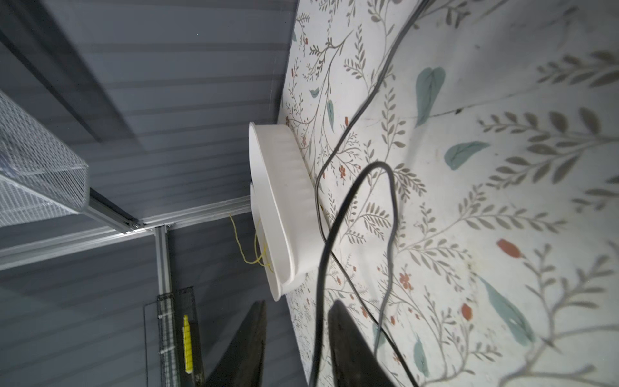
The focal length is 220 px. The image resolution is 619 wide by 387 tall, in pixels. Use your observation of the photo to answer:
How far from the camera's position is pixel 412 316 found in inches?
6.91

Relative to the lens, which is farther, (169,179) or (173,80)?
(169,179)

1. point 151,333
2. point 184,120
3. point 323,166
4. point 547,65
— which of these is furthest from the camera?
point 151,333

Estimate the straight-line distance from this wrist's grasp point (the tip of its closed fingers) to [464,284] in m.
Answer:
0.106

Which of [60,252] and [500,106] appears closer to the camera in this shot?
[500,106]

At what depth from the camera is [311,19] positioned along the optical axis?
0.783 ft

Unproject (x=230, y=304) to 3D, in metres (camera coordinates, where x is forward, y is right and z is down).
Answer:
(0.739, -0.229, 0.370)

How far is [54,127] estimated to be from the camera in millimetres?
354

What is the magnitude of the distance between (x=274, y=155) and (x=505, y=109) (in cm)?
25.1

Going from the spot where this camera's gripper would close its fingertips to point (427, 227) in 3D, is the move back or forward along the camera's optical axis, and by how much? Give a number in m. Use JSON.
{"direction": "forward", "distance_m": 0.052}

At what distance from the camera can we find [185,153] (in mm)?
517

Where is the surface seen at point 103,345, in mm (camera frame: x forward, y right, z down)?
(631, -569, 429)

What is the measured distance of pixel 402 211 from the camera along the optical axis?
166 mm

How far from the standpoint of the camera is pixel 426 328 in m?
0.164

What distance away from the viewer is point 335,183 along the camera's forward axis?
0.844 ft

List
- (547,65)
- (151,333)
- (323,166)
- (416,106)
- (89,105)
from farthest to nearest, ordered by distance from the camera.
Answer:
(151,333)
(89,105)
(323,166)
(416,106)
(547,65)

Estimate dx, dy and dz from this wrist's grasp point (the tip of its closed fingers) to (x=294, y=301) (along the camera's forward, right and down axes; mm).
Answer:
(510, -9, 243)

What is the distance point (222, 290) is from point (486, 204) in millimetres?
799

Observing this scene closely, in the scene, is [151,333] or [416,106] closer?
[416,106]

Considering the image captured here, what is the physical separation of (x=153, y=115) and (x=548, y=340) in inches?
20.21

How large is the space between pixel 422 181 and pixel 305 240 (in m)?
0.160

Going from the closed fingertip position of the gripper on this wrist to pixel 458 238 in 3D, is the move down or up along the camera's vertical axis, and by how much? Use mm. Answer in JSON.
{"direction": "up", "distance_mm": 23}

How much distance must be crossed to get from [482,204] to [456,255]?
0.035 m

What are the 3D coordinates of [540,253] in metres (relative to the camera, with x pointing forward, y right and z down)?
(0.094, 0.105, 0.026)

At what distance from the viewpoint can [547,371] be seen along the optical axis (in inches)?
3.92

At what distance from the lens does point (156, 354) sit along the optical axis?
2.124ft

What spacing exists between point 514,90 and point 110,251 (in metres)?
0.986
